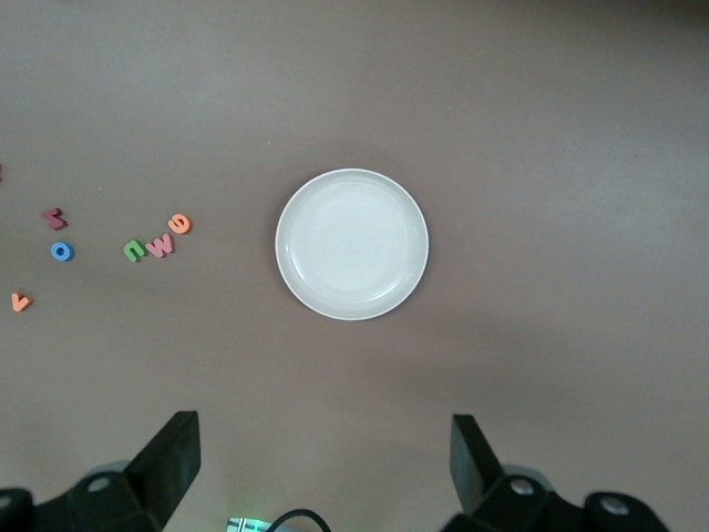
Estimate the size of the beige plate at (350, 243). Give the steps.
Actual size: about 20.1 cm
Opposite edges: (284, 210), (420, 278)
Size in pixels = sqrt((420 - 284)^2 + (278 - 210)^2) = 152 px
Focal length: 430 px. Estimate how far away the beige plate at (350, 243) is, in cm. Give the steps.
Depth = focal length * actual size / size in pixels = 430 * 20.1 / 152 = 56.9 cm
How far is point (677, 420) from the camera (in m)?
0.634
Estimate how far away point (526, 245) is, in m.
0.580
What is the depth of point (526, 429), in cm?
63.6
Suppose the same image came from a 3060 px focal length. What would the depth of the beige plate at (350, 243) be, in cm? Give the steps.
Depth = focal length * actual size / size in pixels = 3060 * 20.1 / 152 = 404.6 cm
